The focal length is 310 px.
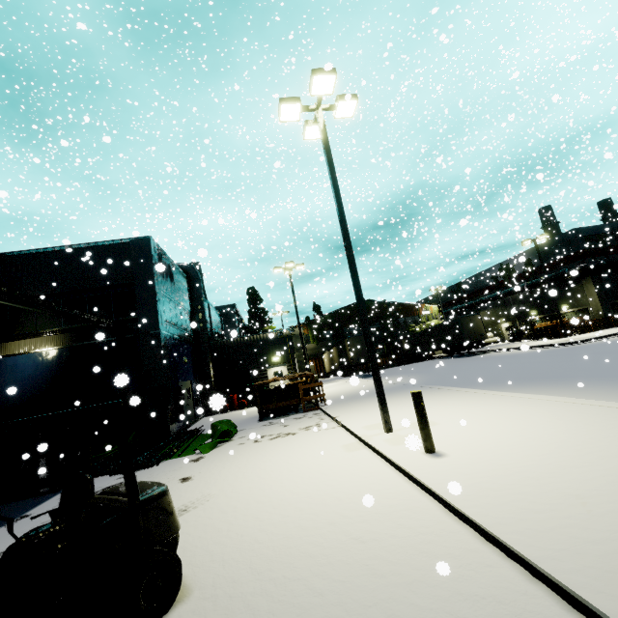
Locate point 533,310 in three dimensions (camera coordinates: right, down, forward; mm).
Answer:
(28904, 186, 39781)

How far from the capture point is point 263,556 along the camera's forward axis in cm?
388

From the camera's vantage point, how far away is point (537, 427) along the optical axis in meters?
6.25

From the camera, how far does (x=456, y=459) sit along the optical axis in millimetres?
5402

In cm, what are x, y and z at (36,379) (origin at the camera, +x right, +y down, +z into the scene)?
(-1264, 324, 1431)

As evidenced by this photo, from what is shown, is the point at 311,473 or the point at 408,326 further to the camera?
the point at 408,326

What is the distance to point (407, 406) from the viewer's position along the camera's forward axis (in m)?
10.9

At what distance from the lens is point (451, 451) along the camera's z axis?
228 inches

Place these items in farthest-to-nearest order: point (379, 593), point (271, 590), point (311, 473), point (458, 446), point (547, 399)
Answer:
point (547, 399)
point (311, 473)
point (458, 446)
point (271, 590)
point (379, 593)

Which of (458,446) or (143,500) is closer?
(143,500)

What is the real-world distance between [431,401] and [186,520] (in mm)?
8596

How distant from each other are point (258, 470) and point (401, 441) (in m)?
3.42

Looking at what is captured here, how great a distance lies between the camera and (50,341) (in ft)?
48.2

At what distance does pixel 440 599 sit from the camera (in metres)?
2.73

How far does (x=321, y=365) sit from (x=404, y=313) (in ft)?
50.0

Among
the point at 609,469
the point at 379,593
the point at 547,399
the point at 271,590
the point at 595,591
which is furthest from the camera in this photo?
the point at 547,399

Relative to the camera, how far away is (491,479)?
443 centimetres

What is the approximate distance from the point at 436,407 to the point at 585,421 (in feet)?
13.6

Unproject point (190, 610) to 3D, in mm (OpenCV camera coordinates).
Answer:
(-1216, 3103, 3178)

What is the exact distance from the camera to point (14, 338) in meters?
14.5

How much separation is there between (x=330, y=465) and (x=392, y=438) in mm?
1659

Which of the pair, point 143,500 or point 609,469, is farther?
point 609,469

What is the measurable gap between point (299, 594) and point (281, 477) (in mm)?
3560
